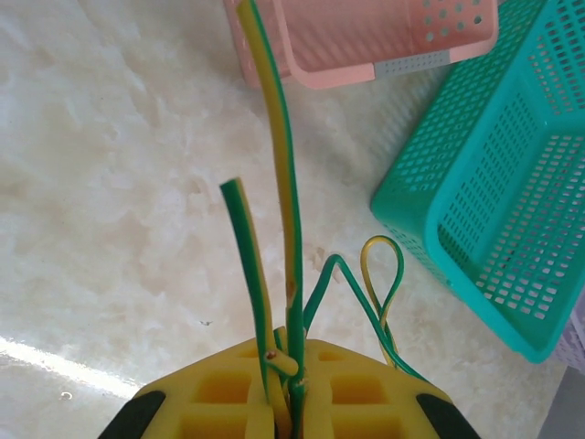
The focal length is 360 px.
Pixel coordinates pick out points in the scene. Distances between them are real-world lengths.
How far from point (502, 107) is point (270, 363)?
1.619ft

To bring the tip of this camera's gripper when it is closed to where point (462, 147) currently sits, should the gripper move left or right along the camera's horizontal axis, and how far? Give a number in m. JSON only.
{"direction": "right", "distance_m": 0.133}

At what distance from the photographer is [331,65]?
1.032 feet

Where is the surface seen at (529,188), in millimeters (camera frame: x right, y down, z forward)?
(319, -44, 466)

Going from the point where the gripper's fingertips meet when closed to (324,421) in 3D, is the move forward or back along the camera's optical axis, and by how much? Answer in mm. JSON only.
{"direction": "back", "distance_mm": 38}

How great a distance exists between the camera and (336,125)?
329 mm

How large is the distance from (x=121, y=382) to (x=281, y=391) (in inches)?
9.79

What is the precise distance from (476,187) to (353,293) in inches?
8.44

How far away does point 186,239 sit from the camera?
27.4cm

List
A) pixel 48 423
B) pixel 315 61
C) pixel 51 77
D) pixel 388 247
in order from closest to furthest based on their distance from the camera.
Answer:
pixel 51 77, pixel 48 423, pixel 315 61, pixel 388 247

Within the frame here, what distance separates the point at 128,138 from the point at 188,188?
5.4 cm

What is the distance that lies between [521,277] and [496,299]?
3.8cm

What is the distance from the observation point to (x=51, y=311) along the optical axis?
23.6 centimetres

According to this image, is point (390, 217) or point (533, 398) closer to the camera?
point (390, 217)

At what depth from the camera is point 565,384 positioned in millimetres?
692

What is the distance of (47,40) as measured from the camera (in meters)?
0.22

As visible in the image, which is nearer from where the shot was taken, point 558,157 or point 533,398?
point 558,157

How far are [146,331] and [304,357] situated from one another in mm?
227

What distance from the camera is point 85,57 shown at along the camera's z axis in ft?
0.75

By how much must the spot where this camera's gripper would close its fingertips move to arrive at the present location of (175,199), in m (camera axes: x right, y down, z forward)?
(-0.083, -0.051, 0.173)

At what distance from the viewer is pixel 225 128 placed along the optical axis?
0.28 meters

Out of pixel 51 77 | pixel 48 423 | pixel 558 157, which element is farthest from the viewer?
pixel 558 157

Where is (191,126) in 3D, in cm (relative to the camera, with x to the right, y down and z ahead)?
(-7.0, -7.1, 26.6)

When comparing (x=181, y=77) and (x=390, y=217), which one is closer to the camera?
(x=181, y=77)

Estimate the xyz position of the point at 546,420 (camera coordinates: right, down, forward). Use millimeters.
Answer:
(459, 349, 629)

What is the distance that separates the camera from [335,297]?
1.164 ft

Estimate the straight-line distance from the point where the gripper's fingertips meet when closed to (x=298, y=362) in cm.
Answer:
2.3
